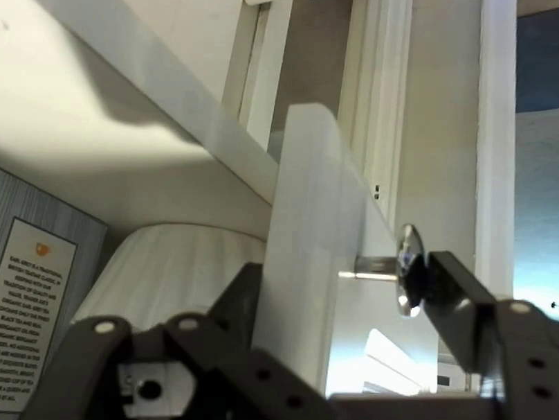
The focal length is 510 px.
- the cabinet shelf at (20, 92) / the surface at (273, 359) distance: 4.3 inches
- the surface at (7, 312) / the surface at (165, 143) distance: 4.4 inches
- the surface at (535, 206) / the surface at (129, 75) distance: 157.2 inches
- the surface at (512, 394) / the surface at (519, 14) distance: 90.0 inches
